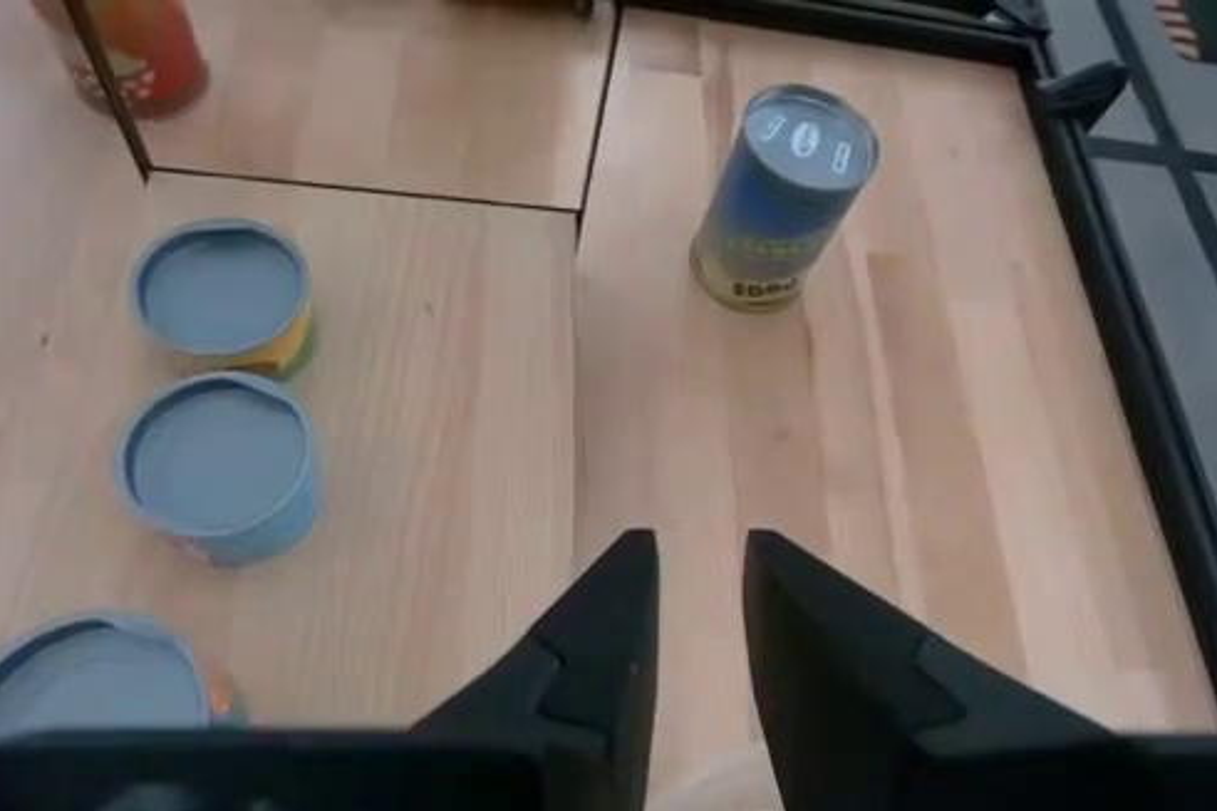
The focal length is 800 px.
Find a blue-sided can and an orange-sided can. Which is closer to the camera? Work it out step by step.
Blue-sided can: pixel (804, 159), depth ≈ 37.2 cm
Orange-sided can: pixel (174, 88), depth ≈ 42.3 cm
Comparison: 37.2 < 42.3
Closer: blue-sided can
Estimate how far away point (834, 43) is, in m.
0.57
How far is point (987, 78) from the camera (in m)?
0.59
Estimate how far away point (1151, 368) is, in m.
0.47
